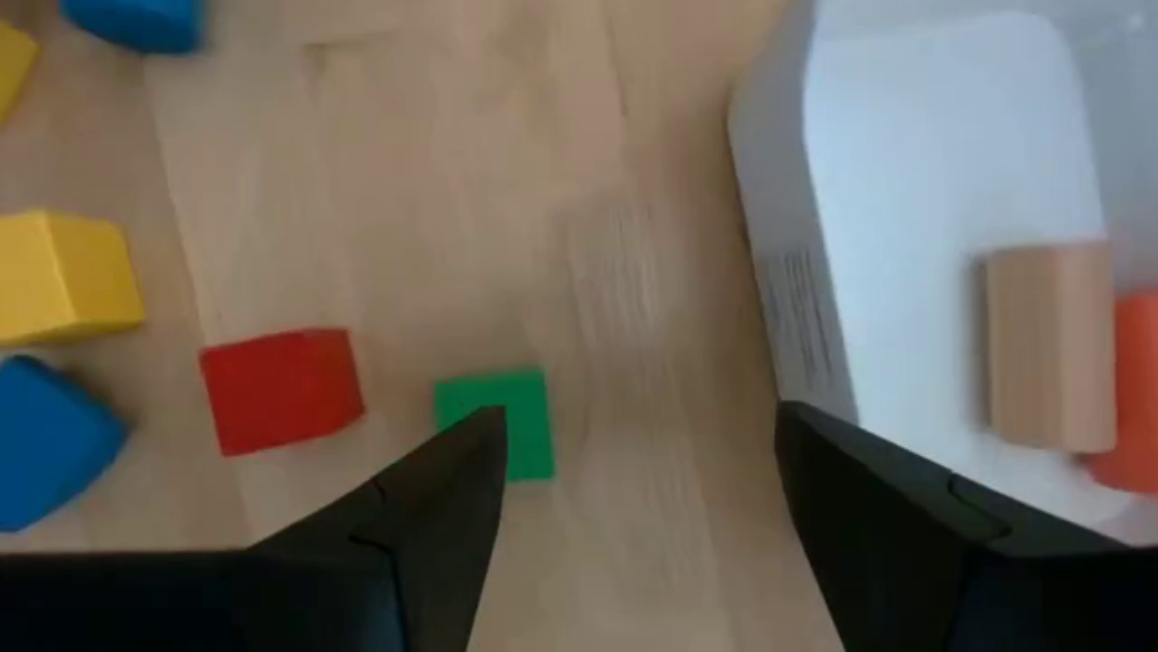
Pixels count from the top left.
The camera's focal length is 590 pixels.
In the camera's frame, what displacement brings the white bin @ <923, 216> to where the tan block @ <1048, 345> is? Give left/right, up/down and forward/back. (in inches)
0.9 inches to the right, 1.7 inches down and 0.9 inches back.
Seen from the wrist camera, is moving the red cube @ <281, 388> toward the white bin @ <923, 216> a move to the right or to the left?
Right.
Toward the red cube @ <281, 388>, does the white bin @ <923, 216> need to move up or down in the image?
Down.
